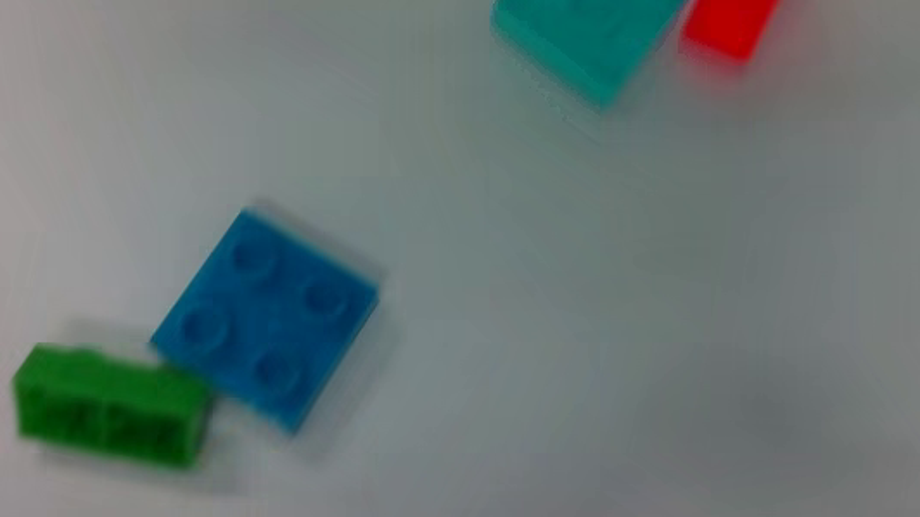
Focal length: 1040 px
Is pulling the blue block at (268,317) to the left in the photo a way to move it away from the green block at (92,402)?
no

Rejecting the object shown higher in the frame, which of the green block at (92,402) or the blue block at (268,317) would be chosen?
the green block

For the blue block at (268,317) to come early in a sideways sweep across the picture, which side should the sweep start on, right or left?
left

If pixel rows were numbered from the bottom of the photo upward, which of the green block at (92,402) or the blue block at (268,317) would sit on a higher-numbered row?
the blue block

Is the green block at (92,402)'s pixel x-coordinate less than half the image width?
yes

